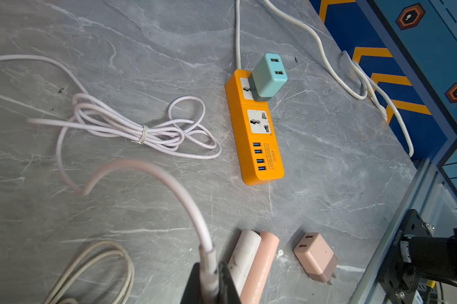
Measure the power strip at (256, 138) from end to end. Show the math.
Physical size ≈ 15.9 cm
Edge pixels: (243, 70), (265, 183)
Size in the image = sqrt((265 - 243)^2 + (183 - 70)^2) = 115 px
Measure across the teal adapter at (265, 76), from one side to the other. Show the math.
Physical size ≈ 4.5 cm
Edge pixels: (254, 67), (280, 88)
Size in the image = sqrt((280 - 254)^2 + (88 - 67)^2) = 33 px
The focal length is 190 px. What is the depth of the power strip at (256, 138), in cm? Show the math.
Distance from the camera = focal length * physical size / size in the image = 190 * 15.9 / 115 = 26.3 cm
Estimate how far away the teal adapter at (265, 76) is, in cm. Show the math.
Distance from the camera = focal length * physical size / size in the image = 190 * 4.5 / 33 = 25.9 cm
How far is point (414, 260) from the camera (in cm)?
32.6
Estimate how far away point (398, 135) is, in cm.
49.2
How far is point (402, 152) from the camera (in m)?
0.460
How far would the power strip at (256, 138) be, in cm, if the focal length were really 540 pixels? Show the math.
Distance from the camera = focal length * physical size / size in the image = 540 * 15.9 / 115 = 74.7 cm
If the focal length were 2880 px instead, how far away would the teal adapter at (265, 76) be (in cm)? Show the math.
Distance from the camera = focal length * physical size / size in the image = 2880 * 4.5 / 33 = 392.7 cm
